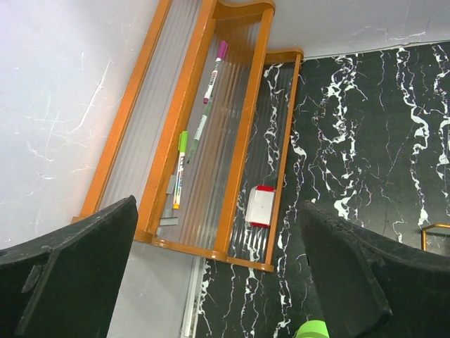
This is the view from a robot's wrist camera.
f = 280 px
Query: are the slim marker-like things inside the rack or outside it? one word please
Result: inside
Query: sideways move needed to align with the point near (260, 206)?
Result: 79 millimeters right
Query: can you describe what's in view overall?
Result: an orange-framed rack with clear ridged panels sits at an angle beside a pale wall, holding a few slim marker-like items and a small red and white object. to the right is a black surface with white veins, with a bit of something bright green at the bottom edge. two dark gripper fingers show at the lower left and right.
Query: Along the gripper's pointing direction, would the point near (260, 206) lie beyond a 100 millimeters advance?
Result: yes
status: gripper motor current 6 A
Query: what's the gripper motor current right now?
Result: the gripper motor current is 6 A.
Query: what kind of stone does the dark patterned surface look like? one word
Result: marble
